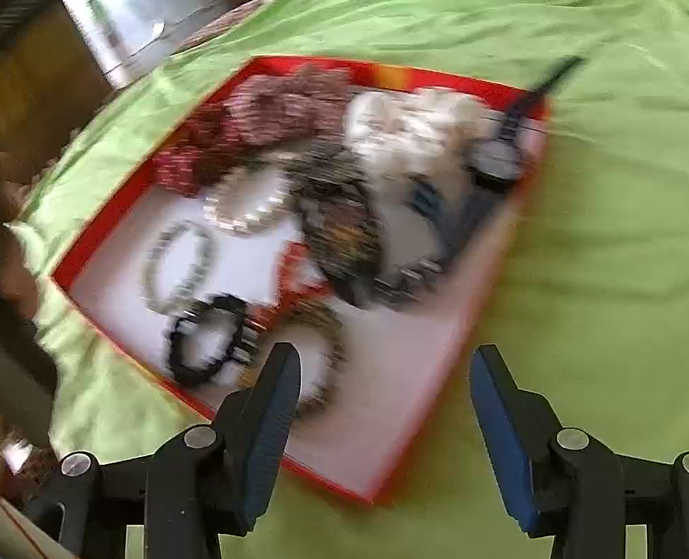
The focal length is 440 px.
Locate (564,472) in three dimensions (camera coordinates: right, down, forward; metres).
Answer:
(0.040, 0.037, 0.068)

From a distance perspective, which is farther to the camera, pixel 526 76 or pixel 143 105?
pixel 143 105

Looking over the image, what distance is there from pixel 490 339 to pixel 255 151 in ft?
0.661

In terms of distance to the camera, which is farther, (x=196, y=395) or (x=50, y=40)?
(x=50, y=40)

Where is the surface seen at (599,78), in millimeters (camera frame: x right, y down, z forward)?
(204, -160, 280)

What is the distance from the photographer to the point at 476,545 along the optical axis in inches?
5.57

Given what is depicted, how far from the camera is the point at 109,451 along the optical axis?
0.204 metres

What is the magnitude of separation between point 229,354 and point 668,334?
21.2cm

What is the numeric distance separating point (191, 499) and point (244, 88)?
0.924 feet

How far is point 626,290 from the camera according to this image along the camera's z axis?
0.603 ft

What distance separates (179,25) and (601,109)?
97.0 cm

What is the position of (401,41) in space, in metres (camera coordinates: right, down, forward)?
(0.052, -0.229, 0.373)

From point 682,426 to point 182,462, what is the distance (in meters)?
0.188

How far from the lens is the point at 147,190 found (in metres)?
0.312

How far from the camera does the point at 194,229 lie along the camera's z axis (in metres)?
0.273

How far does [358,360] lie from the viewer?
20.1 centimetres

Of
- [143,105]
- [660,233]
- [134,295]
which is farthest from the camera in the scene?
[143,105]

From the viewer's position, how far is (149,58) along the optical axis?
0.849 m

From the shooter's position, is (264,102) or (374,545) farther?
(264,102)

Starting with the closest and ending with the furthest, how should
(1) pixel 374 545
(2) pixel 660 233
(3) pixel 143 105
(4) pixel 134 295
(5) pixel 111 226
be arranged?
(1) pixel 374 545, (2) pixel 660 233, (4) pixel 134 295, (5) pixel 111 226, (3) pixel 143 105

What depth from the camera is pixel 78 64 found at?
0.719 m

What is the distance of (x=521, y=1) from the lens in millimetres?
369

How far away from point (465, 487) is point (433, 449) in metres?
0.022
